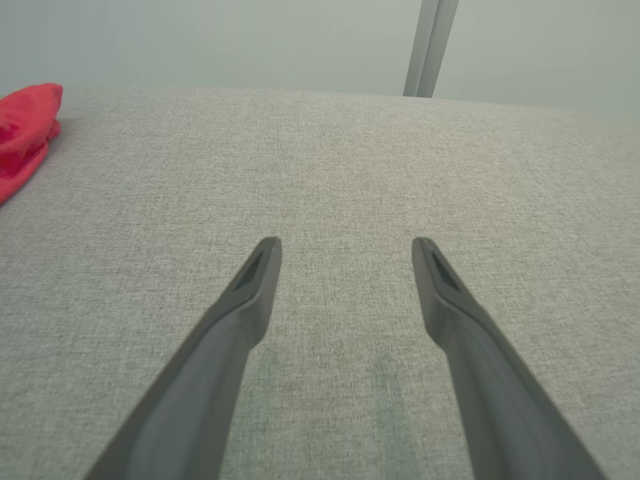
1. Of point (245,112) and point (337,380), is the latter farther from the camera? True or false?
False
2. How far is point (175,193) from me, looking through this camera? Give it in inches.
7.7 in
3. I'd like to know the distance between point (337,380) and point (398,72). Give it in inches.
24.4 in
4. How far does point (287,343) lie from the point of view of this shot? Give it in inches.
5.4 in
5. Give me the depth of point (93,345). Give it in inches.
5.2 in
